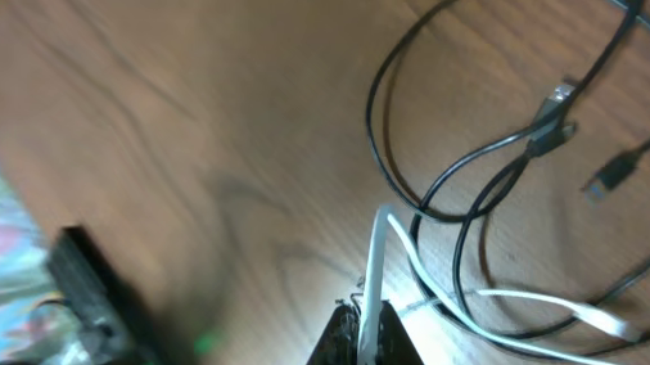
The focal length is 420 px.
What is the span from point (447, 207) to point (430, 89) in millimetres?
88

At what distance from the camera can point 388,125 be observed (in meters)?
0.322

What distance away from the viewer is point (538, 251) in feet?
0.869

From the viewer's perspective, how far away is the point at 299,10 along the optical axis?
1.205ft

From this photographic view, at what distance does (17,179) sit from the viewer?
591mm

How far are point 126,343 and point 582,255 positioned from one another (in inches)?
16.35

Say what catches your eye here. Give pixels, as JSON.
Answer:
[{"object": "white cable", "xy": [371, 270]}]

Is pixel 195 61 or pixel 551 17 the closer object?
pixel 551 17

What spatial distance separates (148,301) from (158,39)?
0.279 metres

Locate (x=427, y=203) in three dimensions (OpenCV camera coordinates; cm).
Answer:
(7.6, 1.6, 30.3)

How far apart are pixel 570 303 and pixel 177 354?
367 millimetres

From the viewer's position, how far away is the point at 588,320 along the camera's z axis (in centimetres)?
24.8

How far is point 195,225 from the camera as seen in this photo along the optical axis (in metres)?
0.421

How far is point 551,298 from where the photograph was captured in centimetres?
25.9

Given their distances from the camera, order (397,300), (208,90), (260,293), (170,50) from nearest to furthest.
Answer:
(397,300), (260,293), (208,90), (170,50)

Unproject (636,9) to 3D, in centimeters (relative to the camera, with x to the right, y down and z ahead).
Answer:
(19.1, -10.6, 24.2)

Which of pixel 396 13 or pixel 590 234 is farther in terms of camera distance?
pixel 396 13

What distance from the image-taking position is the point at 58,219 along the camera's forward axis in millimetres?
541
